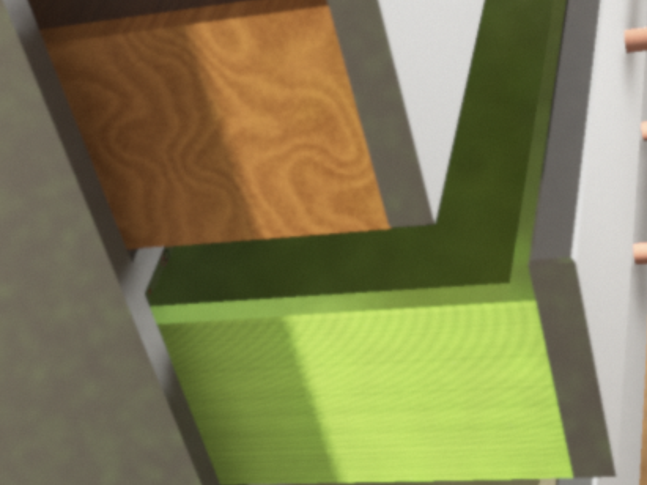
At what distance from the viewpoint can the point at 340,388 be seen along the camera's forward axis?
17.55 inches

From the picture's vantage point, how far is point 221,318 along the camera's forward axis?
43.8 cm

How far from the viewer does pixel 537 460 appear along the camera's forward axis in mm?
449

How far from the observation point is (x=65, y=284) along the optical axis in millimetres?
416

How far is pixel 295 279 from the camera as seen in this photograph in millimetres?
552

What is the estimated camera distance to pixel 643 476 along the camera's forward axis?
0.693 meters

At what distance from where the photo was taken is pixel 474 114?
23.92 inches
